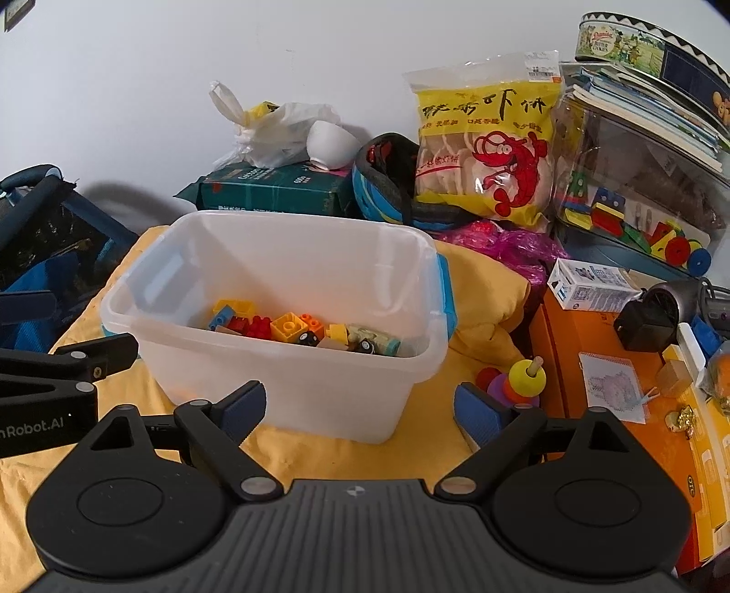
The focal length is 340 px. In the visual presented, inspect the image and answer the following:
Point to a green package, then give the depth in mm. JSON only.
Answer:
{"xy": [274, 192], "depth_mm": 519}

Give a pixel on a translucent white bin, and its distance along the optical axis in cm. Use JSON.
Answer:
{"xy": [320, 402], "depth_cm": 25.5}

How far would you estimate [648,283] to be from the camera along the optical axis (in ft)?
1.071

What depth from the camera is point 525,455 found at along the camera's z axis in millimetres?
69

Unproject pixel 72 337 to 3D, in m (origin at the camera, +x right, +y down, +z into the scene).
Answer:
(-0.382, 0.041, 0.330)

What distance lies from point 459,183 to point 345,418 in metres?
0.363

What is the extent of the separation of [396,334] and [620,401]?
0.249 metres

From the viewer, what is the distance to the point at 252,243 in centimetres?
35.0

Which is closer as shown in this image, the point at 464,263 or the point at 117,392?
the point at 117,392

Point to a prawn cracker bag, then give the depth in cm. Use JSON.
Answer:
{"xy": [488, 146], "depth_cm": 41.9}

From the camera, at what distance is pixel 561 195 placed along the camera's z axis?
393mm

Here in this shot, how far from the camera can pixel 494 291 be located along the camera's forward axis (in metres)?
0.357

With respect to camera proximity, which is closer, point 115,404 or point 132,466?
point 132,466

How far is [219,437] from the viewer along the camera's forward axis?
0.071 meters

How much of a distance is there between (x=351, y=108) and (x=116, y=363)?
60.9 centimetres

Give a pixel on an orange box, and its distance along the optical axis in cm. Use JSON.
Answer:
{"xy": [589, 347], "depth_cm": 27.9}

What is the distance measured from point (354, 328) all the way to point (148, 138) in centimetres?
78.0

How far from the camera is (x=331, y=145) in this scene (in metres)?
0.527

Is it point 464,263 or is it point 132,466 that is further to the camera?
point 464,263

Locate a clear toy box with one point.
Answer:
(639,215)

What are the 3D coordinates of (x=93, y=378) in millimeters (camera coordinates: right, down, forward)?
(-109, 29, 105)

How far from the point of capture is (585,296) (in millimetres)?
304

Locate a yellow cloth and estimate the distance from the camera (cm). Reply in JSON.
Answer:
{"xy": [484, 292], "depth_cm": 36.4}
